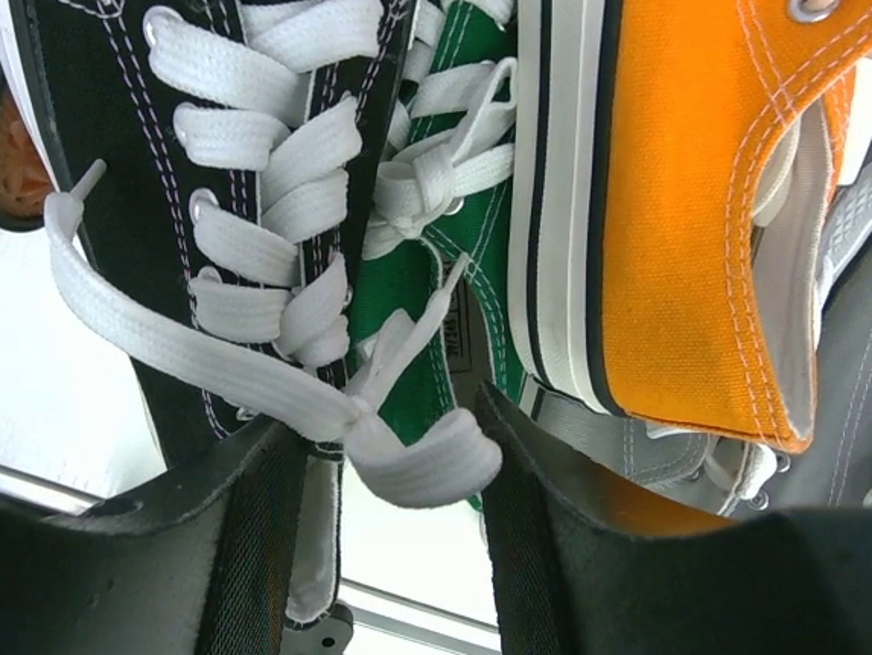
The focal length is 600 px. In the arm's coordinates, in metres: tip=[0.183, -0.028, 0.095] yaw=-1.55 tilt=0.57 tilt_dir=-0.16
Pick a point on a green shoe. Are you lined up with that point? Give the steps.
Green shoe: at (499, 303)
Spot straight below the gripper: (362, 302)
Gap right in the image ≈ 0.036 m
Gap up in the image ≈ 0.015 m
Image right, in the arm's axes = (cos(yaw), sin(yaw)) = (cos(-1.55), sin(-1.55)) = (0.021, -1.000)
Image up, in the arm's axes = (-sin(yaw), cos(yaw)) = (1.000, 0.021)
Move = gap right × image right + gap up × image up = 0.036 × (0.021, -1.000) + 0.015 × (1.000, 0.021) = (0.016, -0.036) m
New position = tip + move = (0.183, -0.028) + (0.016, -0.036) = (0.199, -0.064) m
Length of the move = √(0.016² + (-0.036)²) = 0.039 m
Lined up (within 0.02 m)? 0.039 ≥ 0.02, so no
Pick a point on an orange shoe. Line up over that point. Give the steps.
Orange shoe: at (674, 197)
Spot straight below the gripper: (362, 302)
Gap right in the image ≈ 0.066 m
Gap up in the image ≈ 0.049 m
Image right, in the arm's axes = (cos(yaw), sin(yaw)) = (cos(-1.55), sin(-1.55)) = (0.021, -1.000)
Image up, in the arm's axes = (-sin(yaw), cos(yaw)) = (1.000, 0.021)
Move = gap right × image right + gap up × image up = 0.066 × (0.021, -1.000) + 0.049 × (1.000, 0.021) = (0.050, -0.065) m
New position = tip + move = (0.183, -0.028) + (0.050, -0.065) = (0.233, -0.093) m
Length of the move = √(0.050² + (-0.065)²) = 0.082 m
Lined up to begin with (within 0.02 m)? 0.082 ≥ 0.02, so no
